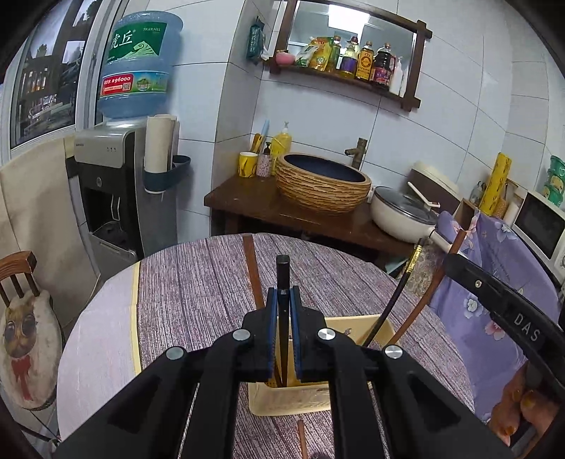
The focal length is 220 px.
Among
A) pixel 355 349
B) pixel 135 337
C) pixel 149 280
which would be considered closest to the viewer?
pixel 355 349

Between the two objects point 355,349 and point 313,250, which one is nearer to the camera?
point 355,349

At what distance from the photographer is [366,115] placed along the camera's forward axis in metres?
0.881

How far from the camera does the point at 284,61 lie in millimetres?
731

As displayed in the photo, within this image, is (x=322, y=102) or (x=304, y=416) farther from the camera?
(x=322, y=102)

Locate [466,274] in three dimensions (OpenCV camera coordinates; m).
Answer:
(0.131, 0.026, 0.112)

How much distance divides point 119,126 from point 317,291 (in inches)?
28.46

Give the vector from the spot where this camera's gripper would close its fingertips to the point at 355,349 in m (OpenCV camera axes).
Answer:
(0.026, 0.006, -0.062)

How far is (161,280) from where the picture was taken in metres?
0.374

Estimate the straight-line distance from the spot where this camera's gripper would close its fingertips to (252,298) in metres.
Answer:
0.280

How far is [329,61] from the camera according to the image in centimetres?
71.2

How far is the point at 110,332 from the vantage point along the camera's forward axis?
24.3 cm

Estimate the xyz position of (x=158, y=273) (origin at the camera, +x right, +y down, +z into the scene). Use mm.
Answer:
(-253, 73, 385)

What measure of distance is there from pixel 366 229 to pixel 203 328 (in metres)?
0.630

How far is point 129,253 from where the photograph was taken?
0.630 metres

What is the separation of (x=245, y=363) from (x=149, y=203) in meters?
0.742

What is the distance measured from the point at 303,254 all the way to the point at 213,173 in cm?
47.1

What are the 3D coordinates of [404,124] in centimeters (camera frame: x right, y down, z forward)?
(61.1, -57.1, 86.0)

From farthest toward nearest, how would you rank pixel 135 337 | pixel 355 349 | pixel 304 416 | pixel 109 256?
pixel 109 256 > pixel 135 337 > pixel 304 416 > pixel 355 349

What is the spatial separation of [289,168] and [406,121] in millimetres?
713

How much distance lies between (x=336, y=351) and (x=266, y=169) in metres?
0.973

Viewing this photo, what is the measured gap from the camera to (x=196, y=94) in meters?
0.596

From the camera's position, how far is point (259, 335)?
8.0cm

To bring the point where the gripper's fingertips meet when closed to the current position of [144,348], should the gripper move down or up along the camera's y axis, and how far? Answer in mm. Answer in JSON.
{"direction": "down", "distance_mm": 135}

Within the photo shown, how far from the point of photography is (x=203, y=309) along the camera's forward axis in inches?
13.63

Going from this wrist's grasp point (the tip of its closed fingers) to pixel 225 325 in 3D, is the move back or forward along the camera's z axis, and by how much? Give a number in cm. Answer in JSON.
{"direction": "forward", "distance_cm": 20.1}

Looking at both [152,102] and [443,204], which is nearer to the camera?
[152,102]
